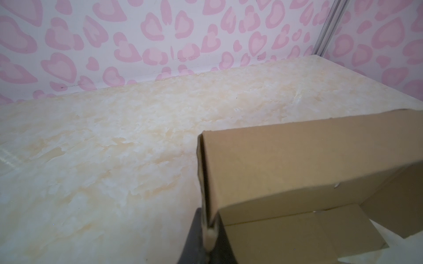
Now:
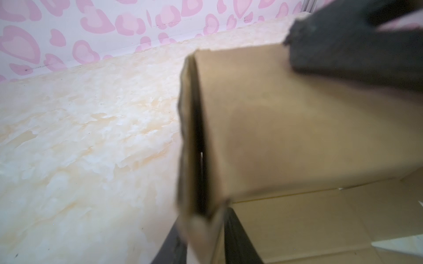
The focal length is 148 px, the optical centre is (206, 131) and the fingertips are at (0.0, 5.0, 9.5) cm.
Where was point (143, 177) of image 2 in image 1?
[152, 207]
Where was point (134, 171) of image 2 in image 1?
[145, 200]
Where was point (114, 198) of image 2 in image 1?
[124, 225]
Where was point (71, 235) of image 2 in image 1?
[85, 256]
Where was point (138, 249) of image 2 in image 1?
out of view
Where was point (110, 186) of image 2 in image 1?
[122, 212]
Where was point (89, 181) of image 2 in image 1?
[104, 204]
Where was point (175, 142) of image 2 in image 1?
[183, 176]
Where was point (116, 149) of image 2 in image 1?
[131, 176]
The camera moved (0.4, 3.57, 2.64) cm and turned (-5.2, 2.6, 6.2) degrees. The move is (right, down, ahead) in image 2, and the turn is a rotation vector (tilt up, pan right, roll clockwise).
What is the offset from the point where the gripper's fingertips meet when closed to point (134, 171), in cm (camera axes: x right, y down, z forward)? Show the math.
Same point in image 1: (145, 200)
Lens distortion: small, but non-square pixels can throw off triangulation
Depth ≈ 19.3 cm
Right of the camera ≈ -9.4 cm
Down from the camera ≈ 4.9 cm
Offset = (right, down, depth) - fingertips = (-9.4, 4.9, 19.3) - (0.0, 5.0, 9.5) = (-9.4, -0.1, 9.8) cm
Is that point where the fingertips would close? no
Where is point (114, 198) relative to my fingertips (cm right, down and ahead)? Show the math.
Same point in image 1: (124, 225)
Lens distortion: small, but non-square pixels can throw off triangulation
Depth ≈ 17.4 cm
Right of the camera ≈ -10.9 cm
Down from the camera ≈ 7.4 cm
Offset = (right, down, depth) - fingertips = (-10.9, 7.4, 17.4) - (0.0, 5.0, 9.5) = (-10.9, 2.4, 7.9) cm
Is that point where the fingertips would close? no
